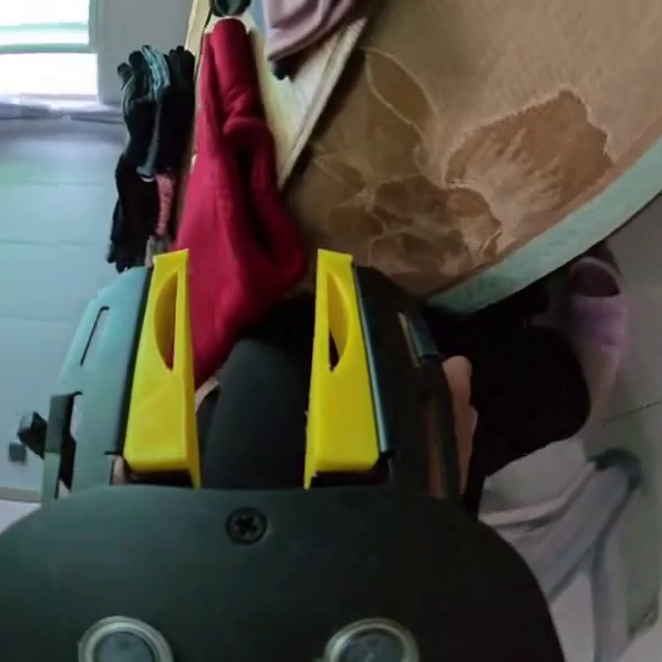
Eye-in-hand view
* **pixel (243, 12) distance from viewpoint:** 31 centimeters
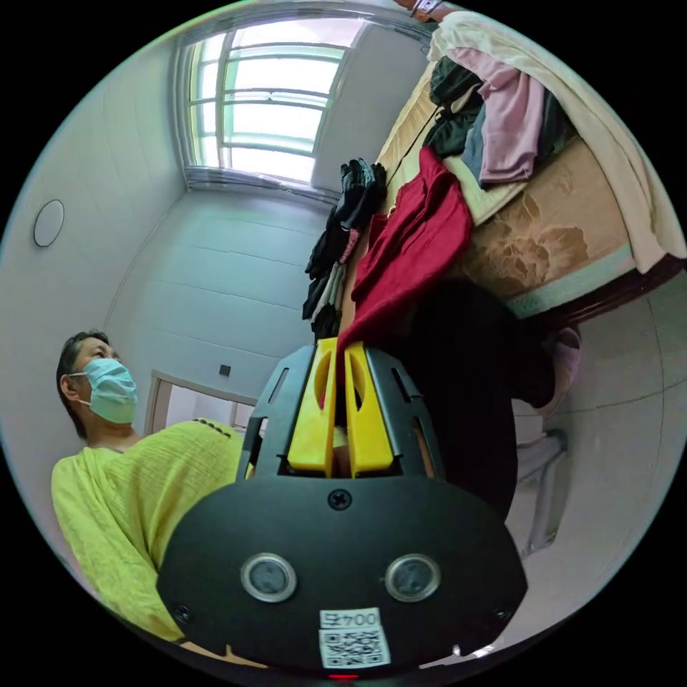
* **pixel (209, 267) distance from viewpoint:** 200 centimeters
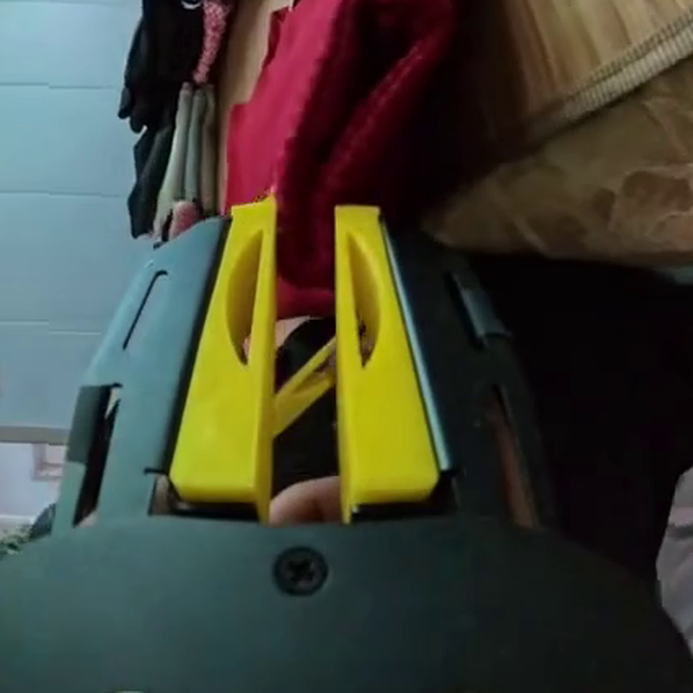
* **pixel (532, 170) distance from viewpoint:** 21 centimeters
